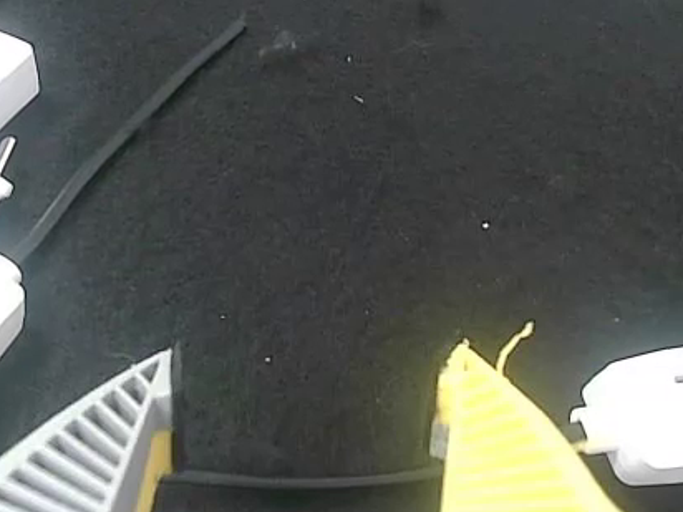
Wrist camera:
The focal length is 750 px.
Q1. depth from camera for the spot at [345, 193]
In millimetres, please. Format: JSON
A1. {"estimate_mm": 237}

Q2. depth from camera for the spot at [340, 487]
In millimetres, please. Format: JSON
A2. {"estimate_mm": 186}

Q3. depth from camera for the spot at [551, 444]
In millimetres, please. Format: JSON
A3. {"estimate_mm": 105}

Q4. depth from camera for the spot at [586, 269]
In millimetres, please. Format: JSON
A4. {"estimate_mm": 236}

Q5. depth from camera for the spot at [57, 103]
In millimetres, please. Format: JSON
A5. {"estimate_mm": 237}

